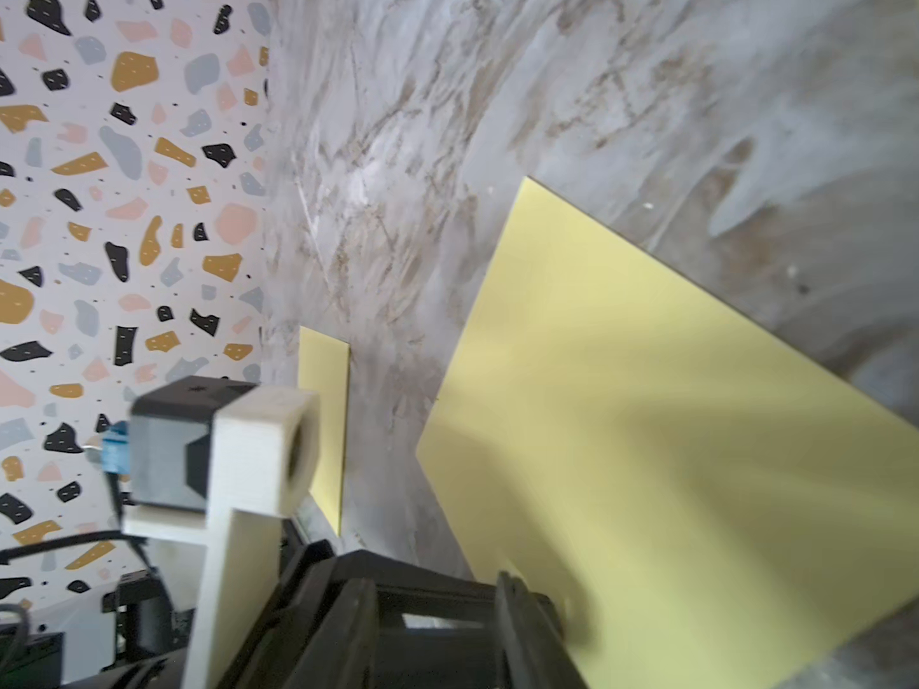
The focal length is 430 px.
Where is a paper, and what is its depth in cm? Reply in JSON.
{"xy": [324, 352], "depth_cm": 37.1}
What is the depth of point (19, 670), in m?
0.170
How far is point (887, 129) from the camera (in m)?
0.082
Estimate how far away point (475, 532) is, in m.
0.191
